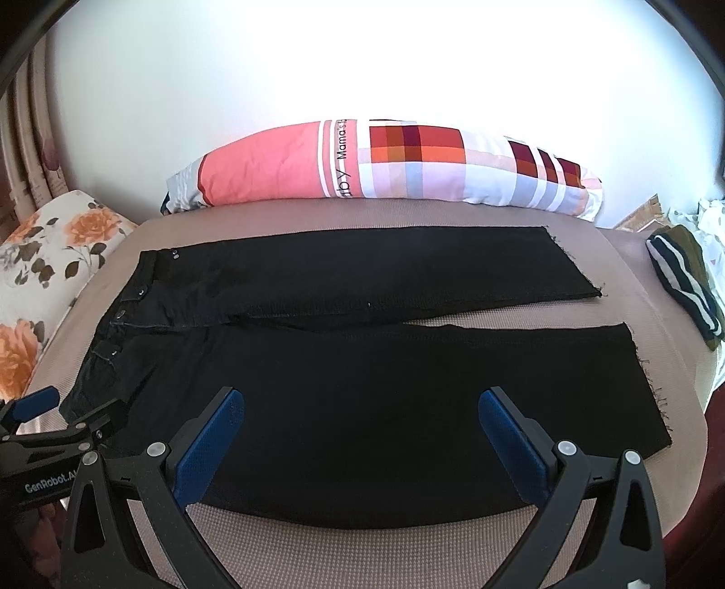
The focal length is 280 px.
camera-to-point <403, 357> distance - 27 centimetres
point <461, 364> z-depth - 26 centimetres
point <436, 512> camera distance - 16 centimetres
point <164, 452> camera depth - 6 centimetres
